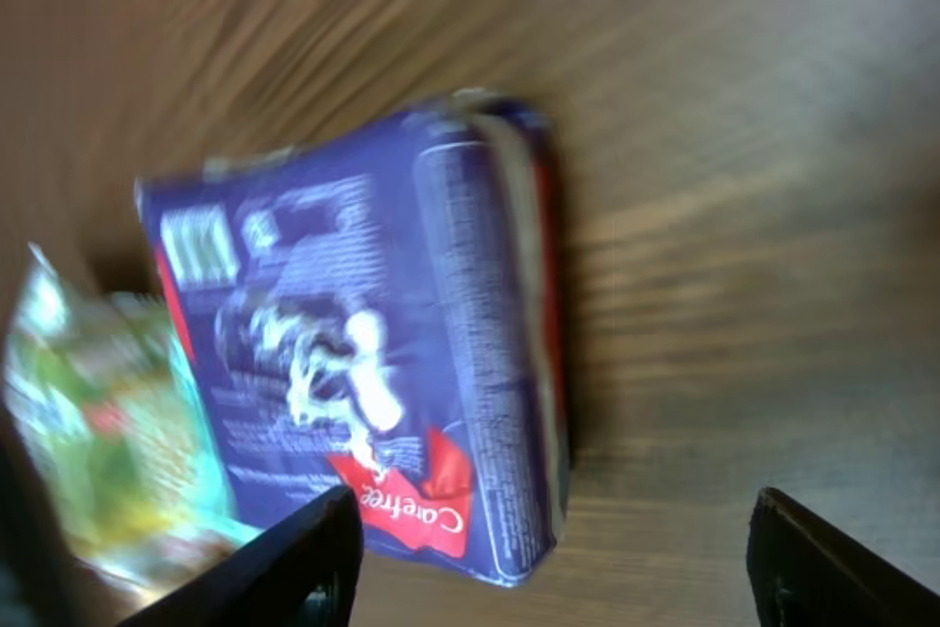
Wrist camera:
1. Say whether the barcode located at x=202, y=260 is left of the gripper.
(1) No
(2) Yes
(2) Yes
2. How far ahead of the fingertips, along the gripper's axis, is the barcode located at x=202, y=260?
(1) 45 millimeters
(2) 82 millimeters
(2) 82 millimeters
